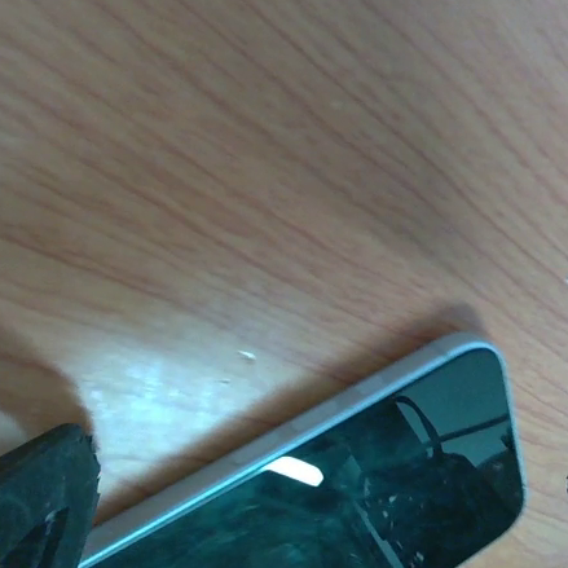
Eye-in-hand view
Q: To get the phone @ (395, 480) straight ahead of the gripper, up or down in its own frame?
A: down
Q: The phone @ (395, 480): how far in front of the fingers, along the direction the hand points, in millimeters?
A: 19
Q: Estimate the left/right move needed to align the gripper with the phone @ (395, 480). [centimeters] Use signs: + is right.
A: 1.5
